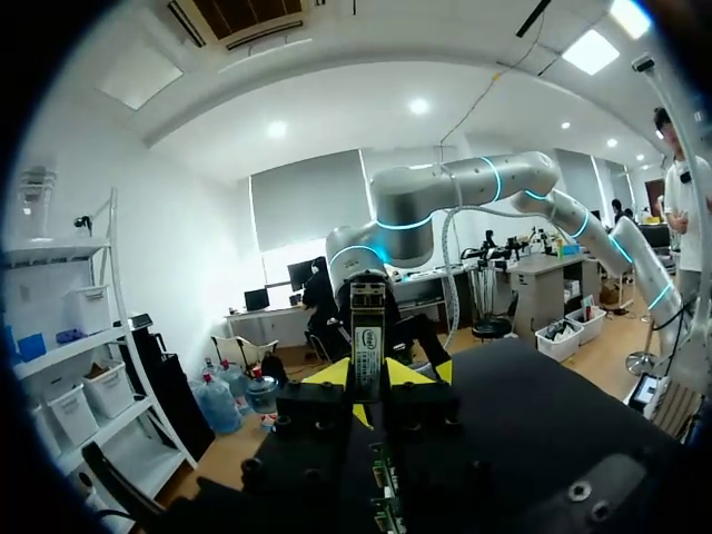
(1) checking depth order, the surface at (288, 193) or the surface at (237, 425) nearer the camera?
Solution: surface at (237, 425)
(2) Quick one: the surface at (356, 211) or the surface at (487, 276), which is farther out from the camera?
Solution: surface at (356, 211)
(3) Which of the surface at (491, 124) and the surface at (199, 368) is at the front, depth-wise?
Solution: surface at (199, 368)
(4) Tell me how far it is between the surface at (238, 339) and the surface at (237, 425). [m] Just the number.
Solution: 0.73
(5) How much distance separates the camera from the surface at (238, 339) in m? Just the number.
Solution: 1.69
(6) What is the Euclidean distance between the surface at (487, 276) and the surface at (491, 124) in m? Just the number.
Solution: 2.01
